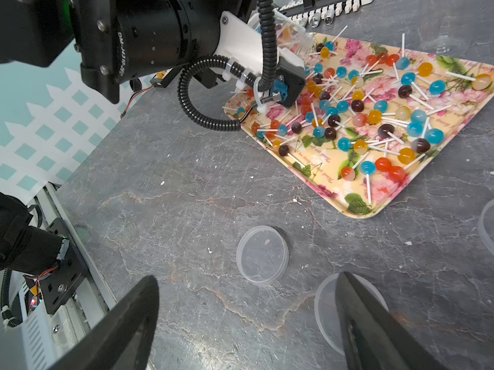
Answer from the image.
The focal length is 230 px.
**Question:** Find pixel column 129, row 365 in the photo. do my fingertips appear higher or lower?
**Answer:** Higher.

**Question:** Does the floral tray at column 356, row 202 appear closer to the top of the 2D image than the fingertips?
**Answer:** Yes.

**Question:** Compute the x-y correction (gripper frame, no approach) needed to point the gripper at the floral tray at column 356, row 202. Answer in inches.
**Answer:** 4.4 in right, 2.0 in down.

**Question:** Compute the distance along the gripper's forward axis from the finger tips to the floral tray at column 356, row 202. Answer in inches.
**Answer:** Approx. 5.1 in.

